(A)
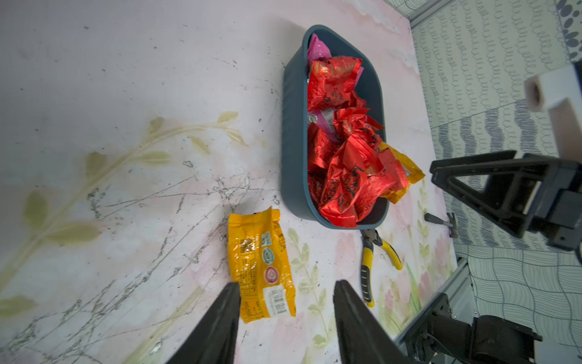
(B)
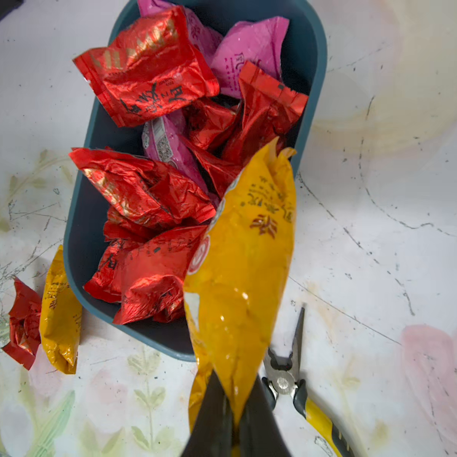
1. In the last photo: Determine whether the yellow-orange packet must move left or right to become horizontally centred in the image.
right
